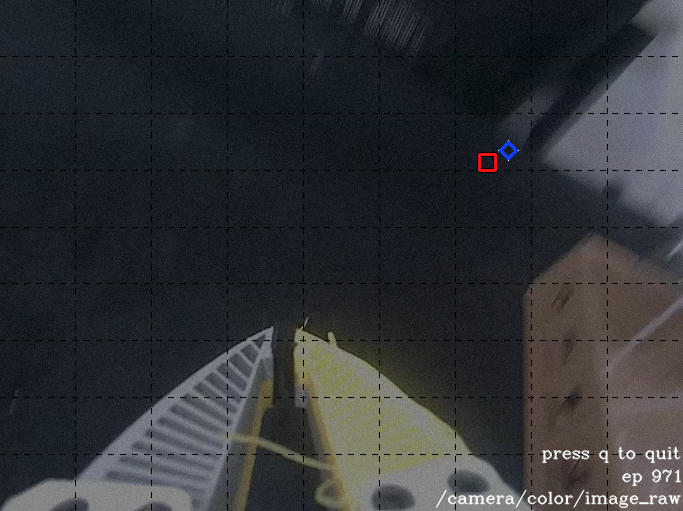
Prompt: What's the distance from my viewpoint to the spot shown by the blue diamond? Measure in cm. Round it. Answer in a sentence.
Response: Seen from the camera, the spot shown by the blue diamond lies at a depth of 37 centimetres.

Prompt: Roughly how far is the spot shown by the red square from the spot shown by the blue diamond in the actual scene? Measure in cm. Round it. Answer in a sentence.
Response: The real-world distance between the spot shown by the red square and the spot shown by the blue diamond is approximately 3 centimetres.

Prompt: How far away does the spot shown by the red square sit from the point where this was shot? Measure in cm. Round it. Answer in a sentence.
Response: The spot shown by the red square has a depth from the camera of 35 centimetres.

